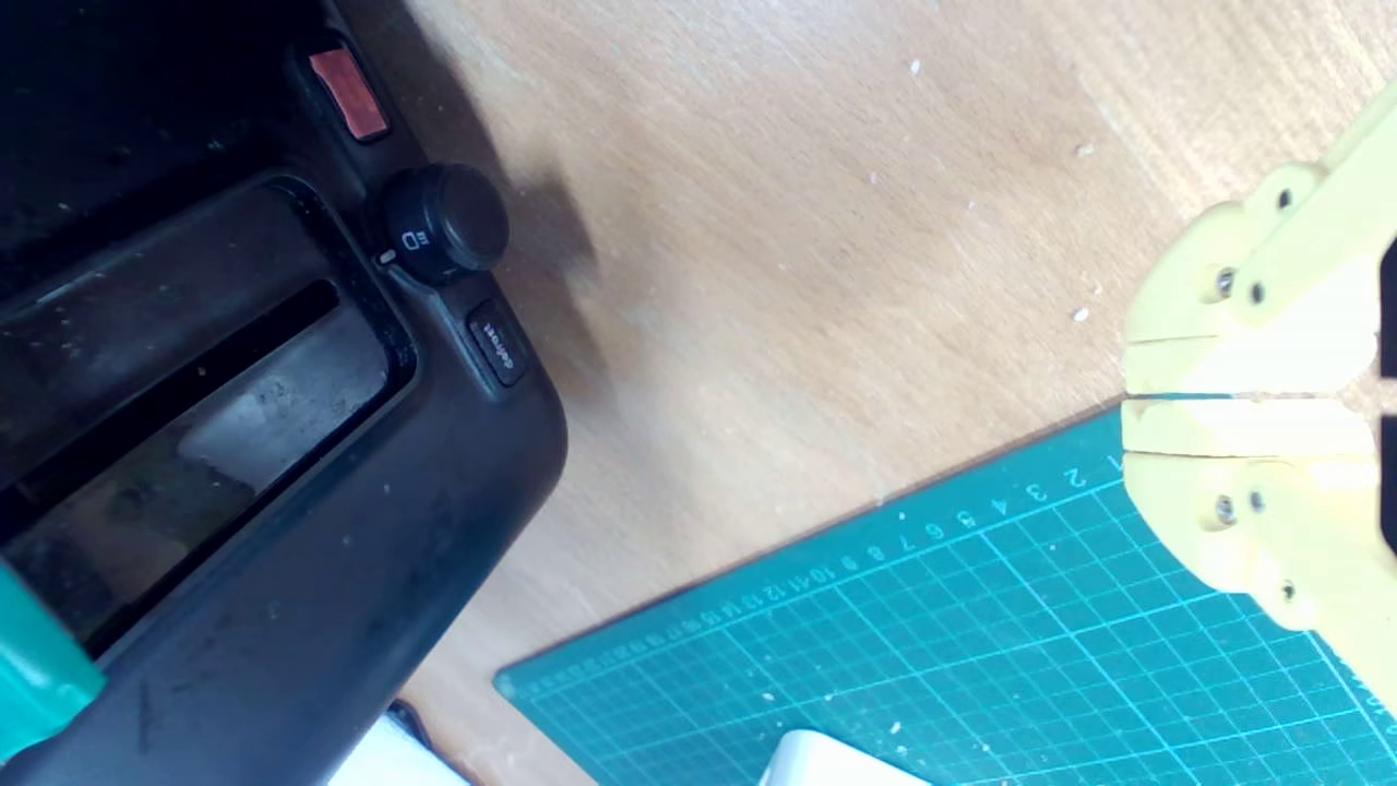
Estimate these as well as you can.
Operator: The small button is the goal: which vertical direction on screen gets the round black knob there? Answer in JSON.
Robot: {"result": "down"}
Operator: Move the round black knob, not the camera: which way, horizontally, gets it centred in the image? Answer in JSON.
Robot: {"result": "right"}
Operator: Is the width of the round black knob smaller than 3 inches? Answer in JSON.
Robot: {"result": true}
